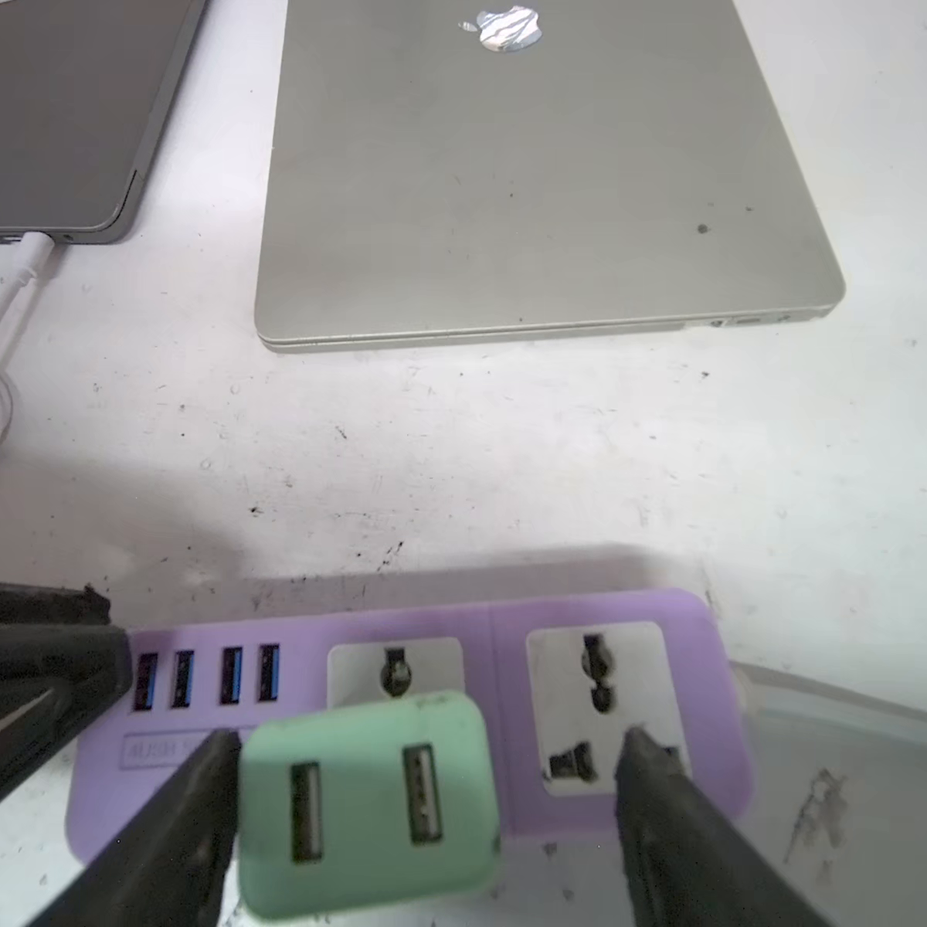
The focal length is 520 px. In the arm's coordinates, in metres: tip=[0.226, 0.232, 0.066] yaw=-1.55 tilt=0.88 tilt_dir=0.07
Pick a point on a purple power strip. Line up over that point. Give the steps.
Purple power strip: pixel (134, 745)
Going straight down, the gripper lands at: (422, 757)
Error right in the image ≈ -0.071 m
Error up in the image ≈ -0.001 m
Image right, in the arm's axes = (cos(yaw), sin(yaw)) = (cos(-1.55), sin(-1.55)) = (0.021, -1.000)
Image up, in the arm's axes = (-sin(yaw), cos(yaw)) = (1.000, 0.021)
Move = error right × image right + error up × image up = -0.071 × (0.021, -1.000) + (-0.001) × (1.000, 0.021) = (-0.002, 0.071) m
New position = tip + move = (0.226, 0.232) + (-0.002, 0.071) = (0.224, 0.303) m
Length of the move = √((-0.002)² + 0.071²) = 0.071 m
Lined up before moving (within 0.02 m)? 0.071 ≥ 0.02, so no
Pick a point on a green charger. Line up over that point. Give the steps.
Green charger: pixel (366, 783)
Going straight down, the gripper lands at: (422, 757)
Error right in the image ≈ -0.007 m
Error up in the image ≈ -0.002 m
Image right, in the arm's axes = (cos(yaw), sin(yaw)) = (cos(-1.55), sin(-1.55)) = (0.021, -1.000)
Image up, in the arm's axes = (-sin(yaw), cos(yaw)) = (1.000, 0.021)
Move = error right × image right + error up × image up = -0.007 × (0.021, -1.000) + (-0.002) × (1.000, 0.021) = (-0.002, 0.007) m
New position = tip + move = (0.226, 0.232) + (-0.002, 0.007) = (0.224, 0.239) m
Length of the move = √((-0.002)² + 0.007²) = 0.007 m
Lined up before moving (within 0.02 m)? 0.007 < 0.02, so yes
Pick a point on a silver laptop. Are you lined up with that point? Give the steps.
Silver laptop: pixel (567, 185)
Going straight down, the gripper lands at: (422, 757)
Error right in the image ≈ 0.054 m
Error up in the image ≈ 0.187 m
Image right, in the arm's axes = (cos(yaw), sin(yaw)) = (cos(-1.55), sin(-1.55)) = (0.021, -1.000)
Image up, in the arm's axes = (-sin(yaw), cos(yaw)) = (1.000, 0.021)
Move = error right × image right + error up × image up = 0.054 × (0.021, -1.000) + 0.187 × (1.000, 0.021) = (0.188, -0.050) m
New position = tip + move = (0.226, 0.232) + (0.188, -0.050) = (0.414, 0.182) m
Length of the move = √(0.188² + (-0.050)²) = 0.195 m
Lined up (within 0.02 m)? 0.195 ≥ 0.02, so no
